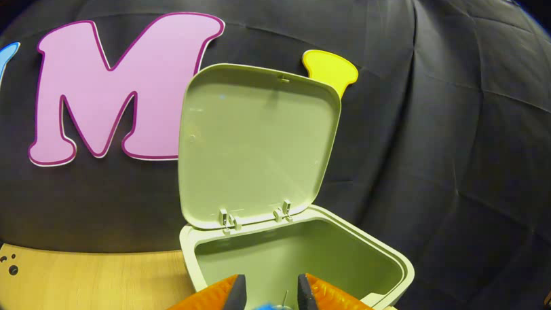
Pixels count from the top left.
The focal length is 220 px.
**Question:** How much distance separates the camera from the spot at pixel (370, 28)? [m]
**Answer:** Somewhere near 0.469 meters.

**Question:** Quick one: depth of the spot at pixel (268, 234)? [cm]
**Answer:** I'd say 29.5 centimeters.

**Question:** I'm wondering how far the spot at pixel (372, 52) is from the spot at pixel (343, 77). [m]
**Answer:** Around 0.155 meters, point to point.

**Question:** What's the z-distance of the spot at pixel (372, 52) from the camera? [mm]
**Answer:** 501 millimeters.

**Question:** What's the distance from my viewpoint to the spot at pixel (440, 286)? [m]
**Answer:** Looks like 0.467 meters.

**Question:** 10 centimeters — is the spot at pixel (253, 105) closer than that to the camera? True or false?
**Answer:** False.

